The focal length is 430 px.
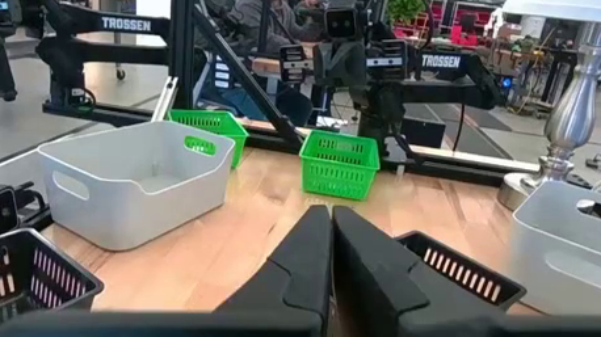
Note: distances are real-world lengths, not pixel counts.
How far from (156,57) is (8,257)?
575 mm

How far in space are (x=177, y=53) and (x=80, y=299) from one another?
1.813 feet

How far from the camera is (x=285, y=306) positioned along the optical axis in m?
0.059

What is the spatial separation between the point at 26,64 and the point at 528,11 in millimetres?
5170

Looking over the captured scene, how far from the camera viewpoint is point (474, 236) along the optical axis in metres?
0.552

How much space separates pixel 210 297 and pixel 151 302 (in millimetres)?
50

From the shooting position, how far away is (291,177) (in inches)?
26.54

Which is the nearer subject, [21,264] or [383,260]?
[383,260]

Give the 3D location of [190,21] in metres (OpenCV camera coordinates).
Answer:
(-0.194, -0.260, 0.731)

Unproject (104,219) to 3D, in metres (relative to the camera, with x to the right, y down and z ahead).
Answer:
(-0.197, 0.051, 0.414)

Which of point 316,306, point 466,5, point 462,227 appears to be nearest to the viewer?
point 316,306

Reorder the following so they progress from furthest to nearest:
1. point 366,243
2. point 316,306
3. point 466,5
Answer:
point 466,5 → point 366,243 → point 316,306

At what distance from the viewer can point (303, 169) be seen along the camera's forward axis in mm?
618

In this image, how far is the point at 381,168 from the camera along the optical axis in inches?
29.95

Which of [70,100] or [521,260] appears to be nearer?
[521,260]

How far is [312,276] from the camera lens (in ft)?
0.226

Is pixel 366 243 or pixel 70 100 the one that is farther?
pixel 70 100

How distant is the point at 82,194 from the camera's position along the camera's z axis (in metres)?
0.426

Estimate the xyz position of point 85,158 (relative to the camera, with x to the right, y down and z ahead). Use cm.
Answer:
(-26.3, -1.3, 50.5)

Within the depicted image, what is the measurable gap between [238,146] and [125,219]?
0.290 m

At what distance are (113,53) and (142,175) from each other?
339mm

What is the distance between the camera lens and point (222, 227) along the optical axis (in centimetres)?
49.7

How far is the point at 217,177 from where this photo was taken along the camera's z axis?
522 mm
